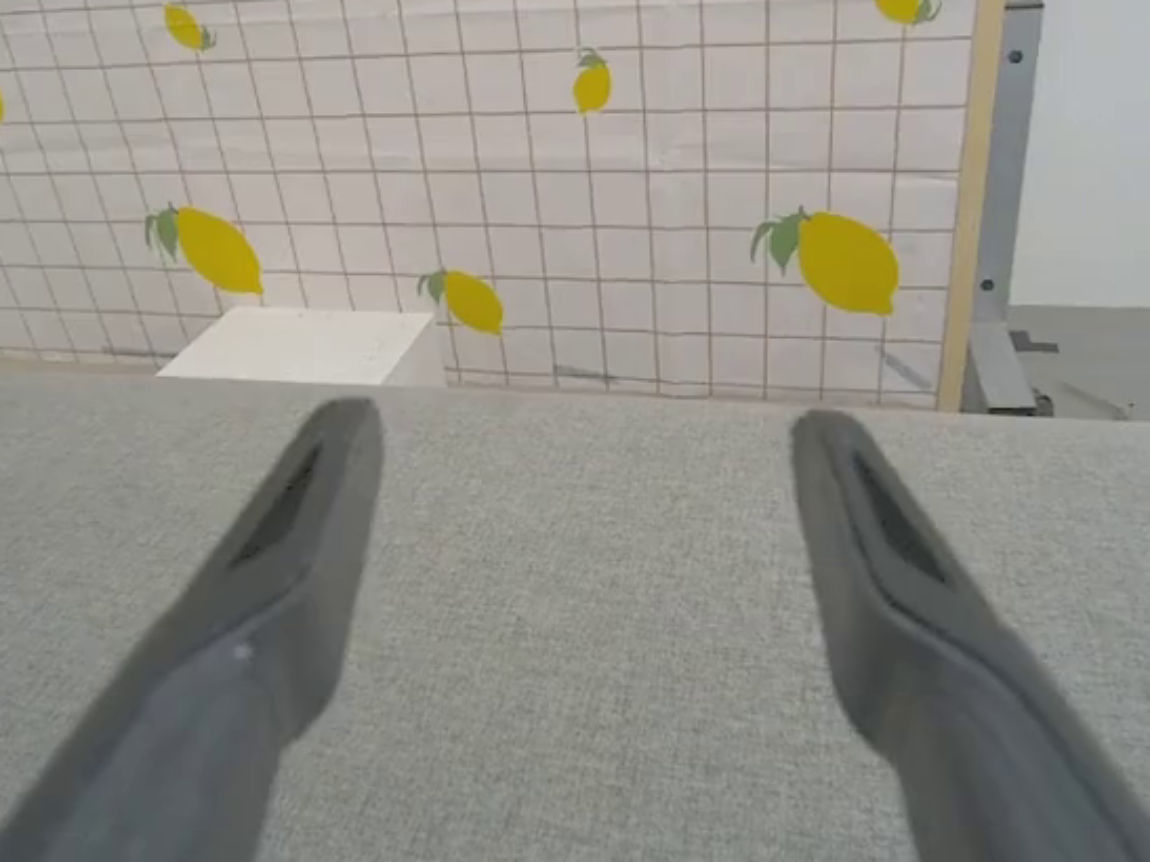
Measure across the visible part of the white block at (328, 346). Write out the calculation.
Actual span ≈ 24.1 cm
Opposite edges: (193, 341), (443, 351)
Apparent span = √((443 - 193)² + (351 - 341)²) = 250 px
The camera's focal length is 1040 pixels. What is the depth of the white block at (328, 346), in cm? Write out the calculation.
Distance from the camera = focal length × actual span / apparent span = 1040 × 24.1 / 250 = 100.3 cm
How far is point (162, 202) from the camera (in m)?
1.007
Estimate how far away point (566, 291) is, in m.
0.941
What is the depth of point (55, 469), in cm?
38.2
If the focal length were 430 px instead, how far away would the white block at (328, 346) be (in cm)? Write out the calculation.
Distance from the camera = focal length × actual span / apparent span = 430 × 24.1 / 250 = 41.5 cm
